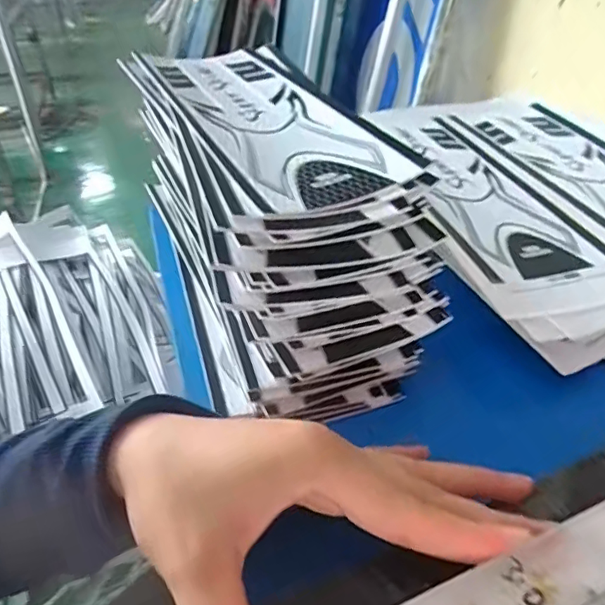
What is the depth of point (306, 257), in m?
0.308
